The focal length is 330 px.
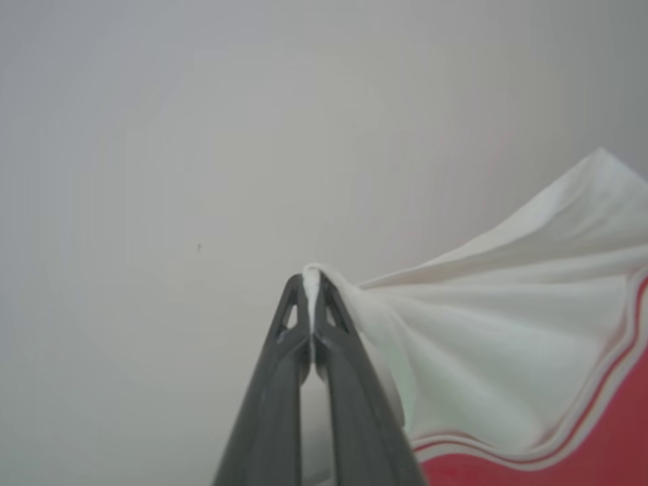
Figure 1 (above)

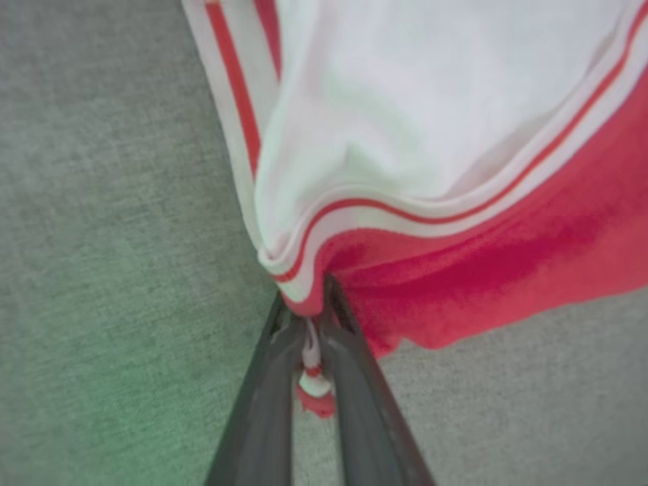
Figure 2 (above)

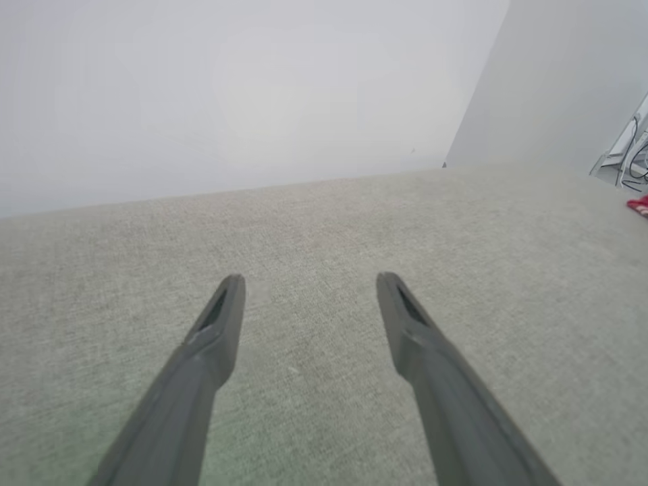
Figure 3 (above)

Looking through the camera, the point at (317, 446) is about 12.2 centimetres away.
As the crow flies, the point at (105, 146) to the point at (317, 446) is 36.6 centimetres.
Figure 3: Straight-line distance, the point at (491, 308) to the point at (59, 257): 25.0 centimetres.
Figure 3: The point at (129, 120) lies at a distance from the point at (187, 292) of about 27.0 centimetres.
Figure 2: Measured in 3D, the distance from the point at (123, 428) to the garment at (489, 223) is 11.7 centimetres.
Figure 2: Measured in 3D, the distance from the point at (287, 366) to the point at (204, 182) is 4.8 centimetres.
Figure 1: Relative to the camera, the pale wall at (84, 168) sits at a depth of 31.5 centimetres.
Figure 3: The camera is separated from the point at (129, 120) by 34.1 centimetres.
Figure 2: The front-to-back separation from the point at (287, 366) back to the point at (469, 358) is 4.1 centimetres.
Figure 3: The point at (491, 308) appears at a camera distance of 19.6 centimetres.
